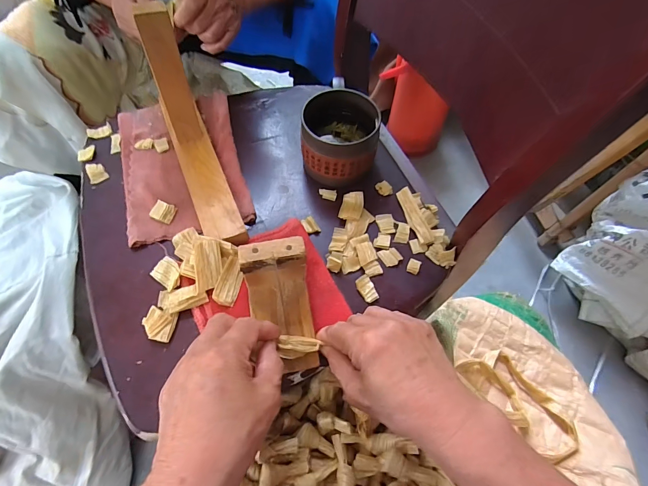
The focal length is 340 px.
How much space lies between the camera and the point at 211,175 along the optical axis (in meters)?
0.42

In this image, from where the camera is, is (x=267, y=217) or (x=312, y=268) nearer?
(x=312, y=268)

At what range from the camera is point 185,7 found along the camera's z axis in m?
0.44

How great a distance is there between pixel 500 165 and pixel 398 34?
0.21 meters

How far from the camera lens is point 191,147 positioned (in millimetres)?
444

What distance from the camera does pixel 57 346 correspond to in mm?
501

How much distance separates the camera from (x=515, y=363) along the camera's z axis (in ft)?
2.17

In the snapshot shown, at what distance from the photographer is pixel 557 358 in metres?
0.67

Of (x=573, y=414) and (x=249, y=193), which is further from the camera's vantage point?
(x=573, y=414)

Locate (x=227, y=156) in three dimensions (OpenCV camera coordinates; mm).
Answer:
(-128, -115, 453)

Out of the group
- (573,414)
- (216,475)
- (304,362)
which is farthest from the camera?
(573,414)

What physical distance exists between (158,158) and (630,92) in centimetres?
47.9

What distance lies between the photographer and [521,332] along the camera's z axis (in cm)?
69.2

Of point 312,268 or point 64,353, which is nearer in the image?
point 312,268

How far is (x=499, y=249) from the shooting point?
87.4 cm

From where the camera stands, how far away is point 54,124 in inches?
23.16

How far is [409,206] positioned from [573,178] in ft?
1.66

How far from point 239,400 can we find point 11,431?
0.55 meters

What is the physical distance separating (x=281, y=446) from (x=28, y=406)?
43.6 cm

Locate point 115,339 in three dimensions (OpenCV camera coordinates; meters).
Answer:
(-0.212, 0.098, 0.345)

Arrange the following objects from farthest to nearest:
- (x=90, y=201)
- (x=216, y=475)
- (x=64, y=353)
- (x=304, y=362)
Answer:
1. (x=64, y=353)
2. (x=90, y=201)
3. (x=304, y=362)
4. (x=216, y=475)

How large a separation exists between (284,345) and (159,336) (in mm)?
132

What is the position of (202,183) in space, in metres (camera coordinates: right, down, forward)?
(-0.148, -0.073, 0.412)
